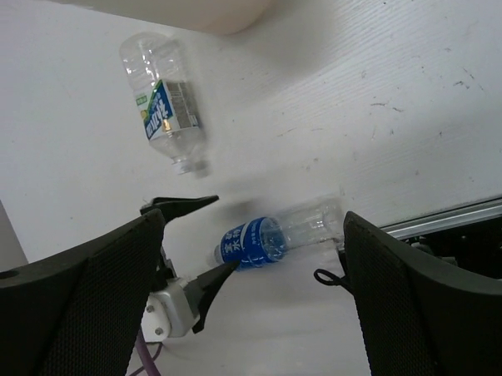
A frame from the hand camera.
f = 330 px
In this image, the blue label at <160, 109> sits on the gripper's left.
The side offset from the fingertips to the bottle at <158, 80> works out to 144 mm left.
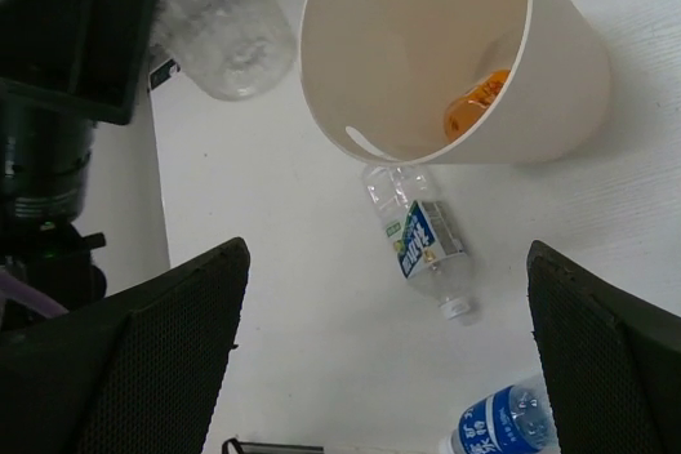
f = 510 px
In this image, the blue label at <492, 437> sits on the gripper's right.
